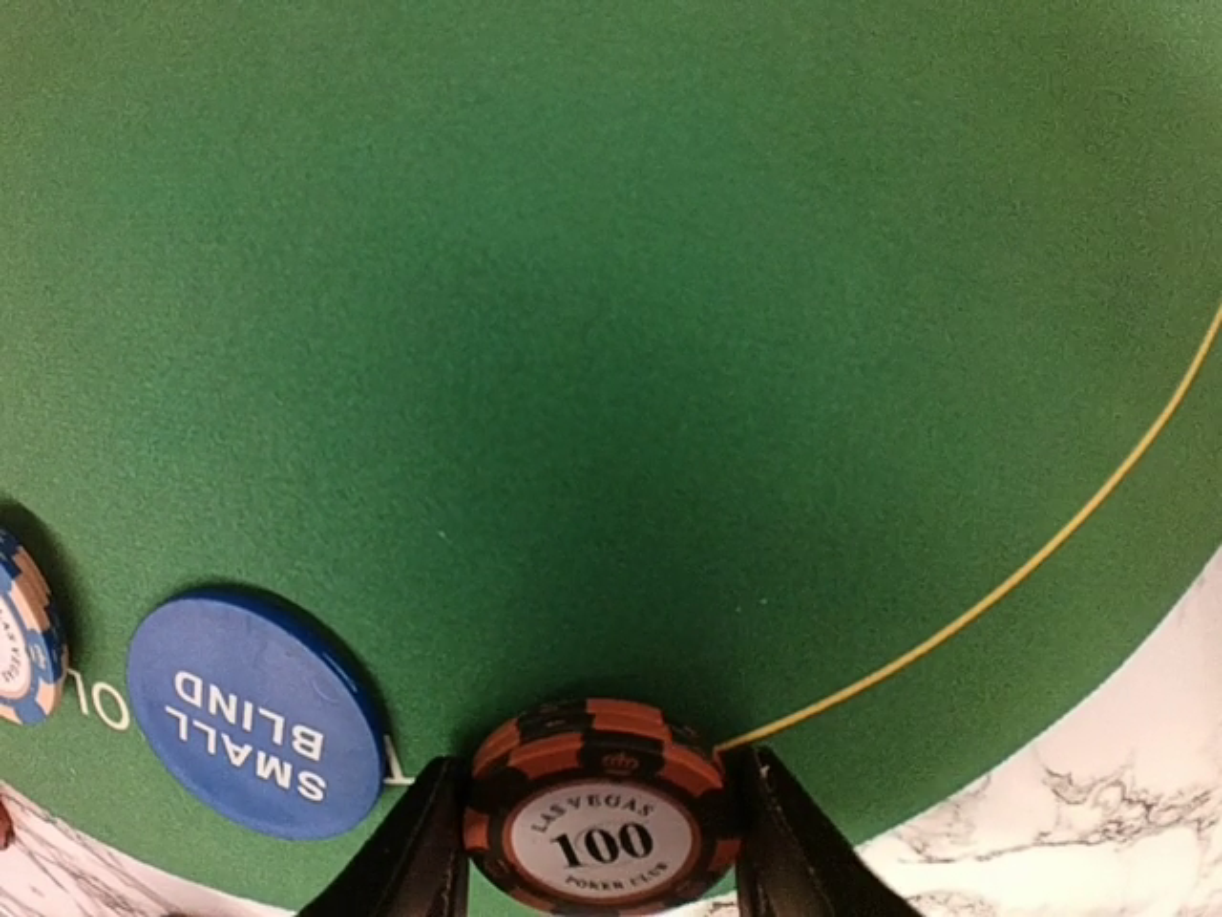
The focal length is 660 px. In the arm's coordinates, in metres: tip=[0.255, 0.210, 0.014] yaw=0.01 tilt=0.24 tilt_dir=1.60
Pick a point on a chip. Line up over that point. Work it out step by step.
Chip: pixel (604, 816)
Where the gripper would land: (603, 787)
Offset right in the image: about 0.000 m
Offset up in the image: about 0.004 m
Image right, in the arm's axes = (cos(yaw), sin(yaw)) = (cos(0.01), sin(0.01)) = (1.000, 0.010)
Image up, in the arm's axes = (-sin(yaw), cos(yaw)) = (-0.010, 1.000)
Move = offset right * image right + offset up * image up = 0.000 * (1.000, 0.010) + 0.004 * (-0.010, 1.000) = (0.000, 0.004) m
Target = tip + move = (0.255, 0.210) + (0.000, 0.004) = (0.255, 0.214) m
Distance to move = sqrt(0.000^2 + 0.004^2) = 0.004 m
Lined up already (within 0.02 m)? 0.004 < 0.02, so yes
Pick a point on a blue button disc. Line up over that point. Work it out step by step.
Blue button disc: pixel (252, 711)
Where the gripper would land: (603, 787)
Offset right in the image: about -0.054 m
Offset up in the image: about 0.013 m
Image right, in the arm's axes = (cos(yaw), sin(yaw)) = (cos(0.01), sin(0.01)) = (1.000, 0.010)
Image up, in the arm's axes = (-sin(yaw), cos(yaw)) = (-0.010, 1.000)
Move = offset right * image right + offset up * image up = -0.054 * (1.000, 0.010) + 0.013 * (-0.010, 1.000) = (-0.054, 0.012) m
Target = tip + move = (0.255, 0.210) + (-0.054, 0.012) = (0.201, 0.222) m
Distance to move = sqrt((-0.054)^2 + 0.012^2) = 0.055 m
Lined up already (within 0.02 m)? 0.055 >= 0.02, so no
